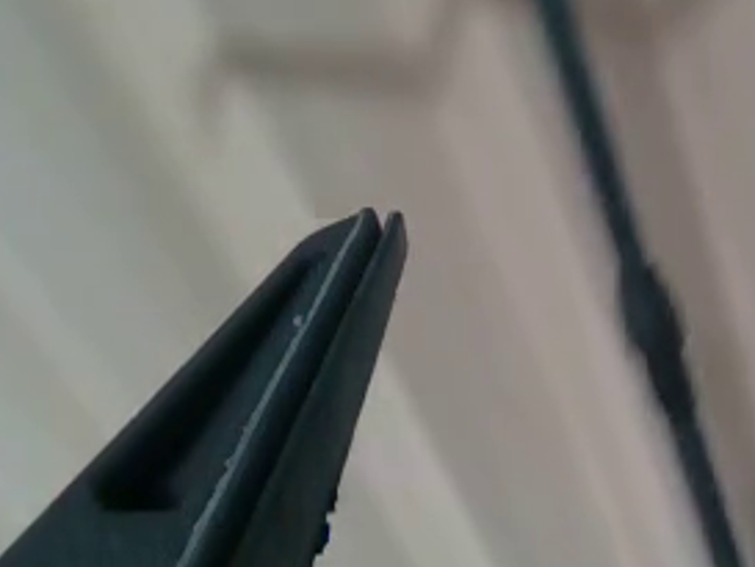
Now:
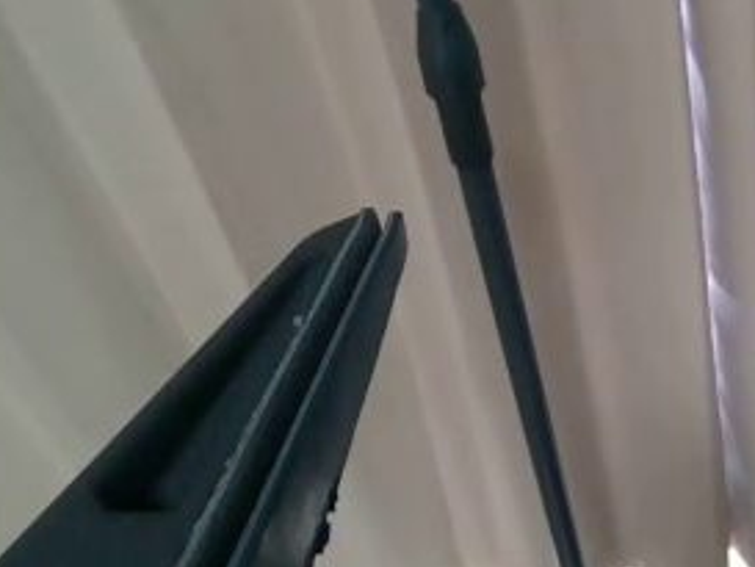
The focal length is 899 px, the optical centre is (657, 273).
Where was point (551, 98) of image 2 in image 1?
[738, 284]
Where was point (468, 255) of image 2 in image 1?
[664, 443]
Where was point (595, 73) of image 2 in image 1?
out of view
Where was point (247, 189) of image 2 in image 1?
[455, 396]
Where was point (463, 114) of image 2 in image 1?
[660, 365]
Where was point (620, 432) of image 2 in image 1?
out of view
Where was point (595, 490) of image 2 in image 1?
out of view
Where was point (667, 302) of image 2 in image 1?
out of view
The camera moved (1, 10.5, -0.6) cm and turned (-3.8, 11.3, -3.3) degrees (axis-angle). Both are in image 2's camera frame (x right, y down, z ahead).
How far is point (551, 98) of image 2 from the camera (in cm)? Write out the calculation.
In image 1: (738, 284)
Lens distortion: small
With the camera's turn undone = (738, 284) rotated by (3.8, -11.3, 3.3) degrees = (561, 224)
Shift in y = 224 − 98 = 126 px
Pixels from centre = 224 − 273 = -49 px
Depth = (focal length × move down − pixels from centre × move ahead) ÷ shift = (899 × 10.5 − (-49) × (-0.6)) ÷ 126 = (9439.5 − 29.4) ÷ 126 = 9410.1 ÷ 126 = 74.7 cm
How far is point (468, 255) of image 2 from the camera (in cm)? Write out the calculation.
In image 1: (664, 443)
Lens distortion: small
With the camera's turn undone = (664, 443) rotated by (3.8, -11.3, 3.3) degrees = (477, 379)
Shift in y = 379 − 255 = 124 px
Pixels from centre = 379 − 273 = 106 px
Depth = (focal length × move down − pixels from centre × move ahead) ÷ shift = (899 × 10.5 − 106 × (-0.6)) ÷ 124 = (9439.5 − (-63.6)) ÷ 124 = 9503.1 ÷ 124 = 76.6 cm
